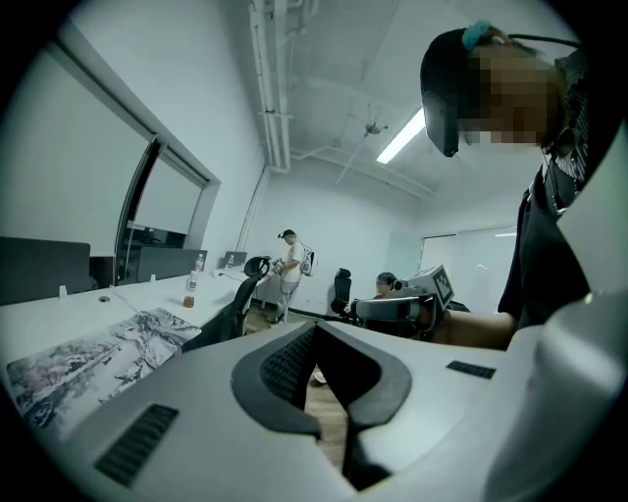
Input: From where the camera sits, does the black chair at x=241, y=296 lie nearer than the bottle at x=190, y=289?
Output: No.
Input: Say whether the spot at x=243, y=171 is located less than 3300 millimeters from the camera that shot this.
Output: Yes.
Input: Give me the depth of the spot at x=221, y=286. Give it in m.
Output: About 1.200 meters.
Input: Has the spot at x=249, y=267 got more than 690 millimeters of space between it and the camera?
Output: Yes.
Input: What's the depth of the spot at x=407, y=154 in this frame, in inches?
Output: About 85.2 inches.
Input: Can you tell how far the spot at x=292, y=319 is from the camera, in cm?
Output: About 268.6 centimeters.
